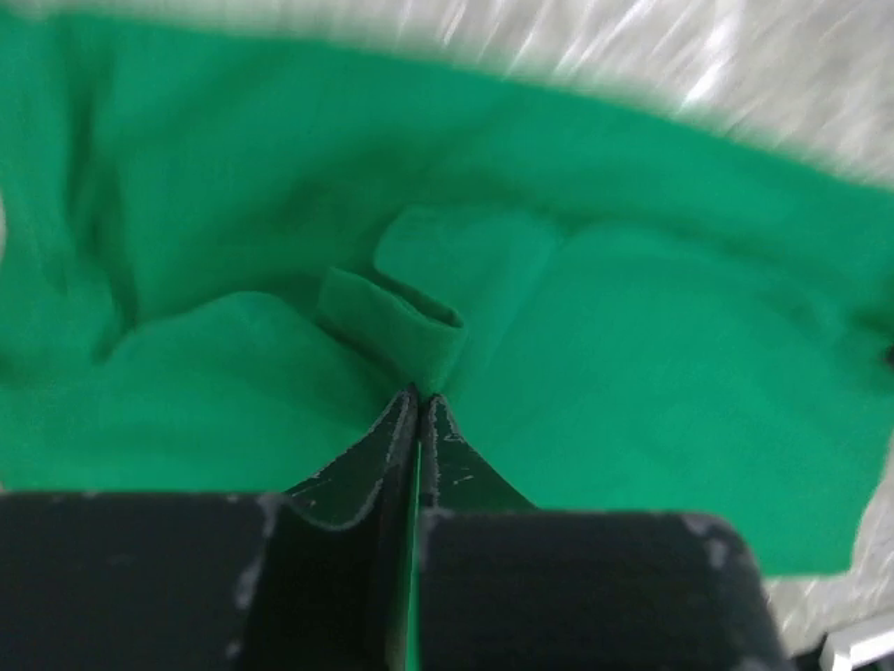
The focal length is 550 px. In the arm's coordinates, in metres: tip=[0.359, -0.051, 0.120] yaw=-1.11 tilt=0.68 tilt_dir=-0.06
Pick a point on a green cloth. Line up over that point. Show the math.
Green cloth: at (268, 234)
Where the gripper would land: (351, 320)
Offset right in the image ≈ -0.029 m
Offset up in the image ≈ 0.036 m
Image right, in the arm's axes = (cos(yaw), sin(yaw)) = (cos(-1.11), sin(-1.11)) = (0.445, -0.896)
Image up, in the arm's axes = (-sin(yaw), cos(yaw)) = (0.896, 0.445)
Move = offset right × image right + offset up × image up = -0.029 × (0.445, -0.896) + 0.036 × (0.896, 0.445) = (0.019, 0.042) m
New position = tip + move = (0.359, -0.051) + (0.019, 0.042) = (0.378, -0.009) m
Distance to move = √(0.019² + 0.042²) = 0.046 m
Lined up before moving (within 0.02 m)? 0.046 ≥ 0.02, so no
